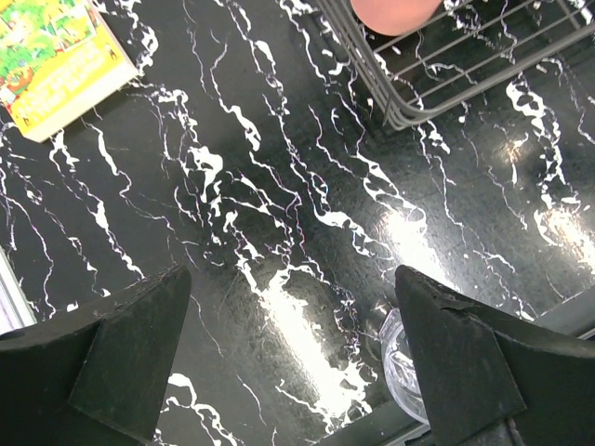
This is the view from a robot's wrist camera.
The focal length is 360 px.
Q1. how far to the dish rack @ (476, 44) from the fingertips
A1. That's about 33.9 cm.

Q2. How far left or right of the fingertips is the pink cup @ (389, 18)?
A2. It comes to 7.8 cm to the right.

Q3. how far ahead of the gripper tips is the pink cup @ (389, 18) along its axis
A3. 25.7 cm ahead.

